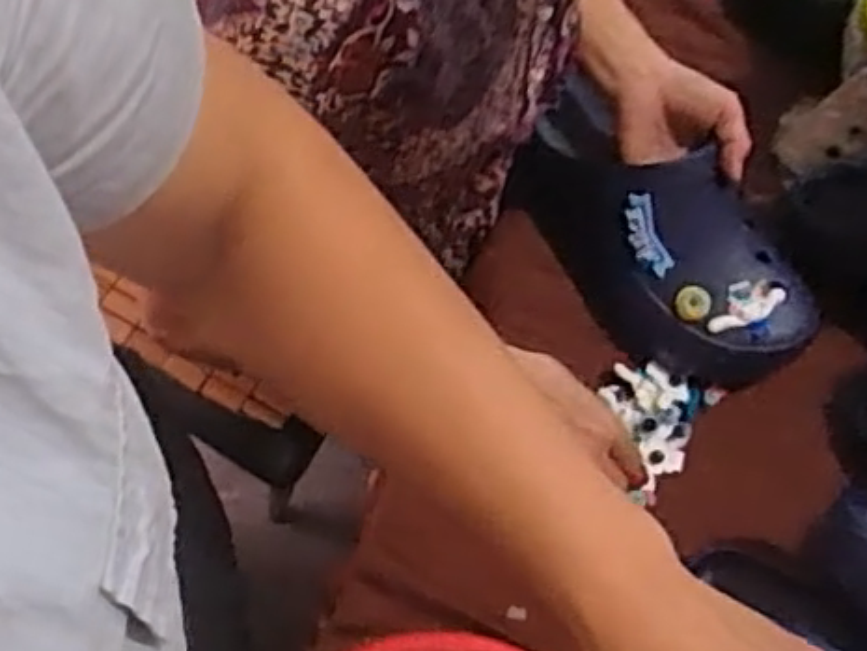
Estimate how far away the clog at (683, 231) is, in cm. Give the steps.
Endpoints: (564, 80), (771, 373)
True span ~ 27.3 cm
Apparent span = sqrt((771 - 564)**2 + (373 - 80)**2) = 359 px
Focal length ~ 1050 px
Distance = focal length * true span / apparent span = 1050 * 27.3 / 359 = 79.8 cm
